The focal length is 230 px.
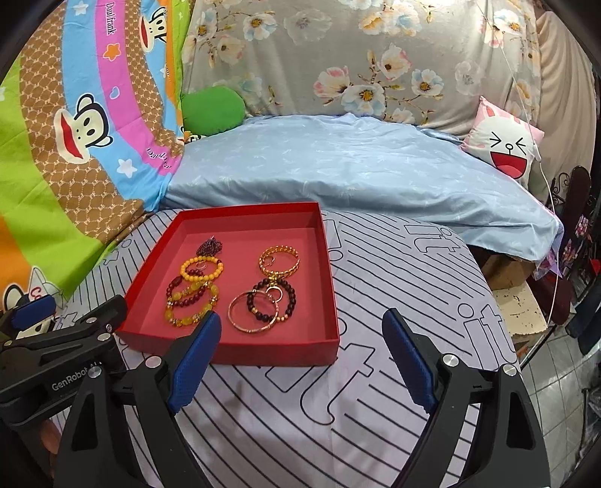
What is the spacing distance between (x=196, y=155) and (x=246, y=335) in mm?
653

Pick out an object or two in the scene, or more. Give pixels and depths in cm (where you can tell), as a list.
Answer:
- yellow bead bracelet (202,268)
- shallow red tray (244,208): 36.2 cm
- gold bangle (252,312)
- rabbit pillow (503,146)
- dark bead bracelet (274,300)
- amber bracelet (192,306)

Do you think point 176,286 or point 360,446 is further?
point 176,286

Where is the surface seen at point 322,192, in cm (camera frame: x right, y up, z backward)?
(4.3, 12.4, -46.6)

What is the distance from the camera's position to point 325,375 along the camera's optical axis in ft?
0.660

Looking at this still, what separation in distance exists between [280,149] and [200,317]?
0.559 metres

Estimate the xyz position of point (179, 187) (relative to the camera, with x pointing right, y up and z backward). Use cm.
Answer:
(-29.9, 15.8, -49.7)

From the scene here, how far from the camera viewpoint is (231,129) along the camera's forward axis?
3.141 ft

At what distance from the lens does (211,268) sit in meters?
0.320

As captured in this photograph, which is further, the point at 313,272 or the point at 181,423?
the point at 313,272

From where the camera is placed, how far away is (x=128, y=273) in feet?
1.021

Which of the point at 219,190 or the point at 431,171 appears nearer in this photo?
the point at 219,190

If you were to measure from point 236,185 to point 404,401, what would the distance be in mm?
487

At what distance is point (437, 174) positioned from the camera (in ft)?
1.744

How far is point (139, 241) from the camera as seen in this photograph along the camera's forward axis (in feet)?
1.253

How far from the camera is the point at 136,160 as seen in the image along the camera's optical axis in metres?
0.474

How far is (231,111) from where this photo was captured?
95.2 cm

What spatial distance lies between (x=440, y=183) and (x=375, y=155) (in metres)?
0.213
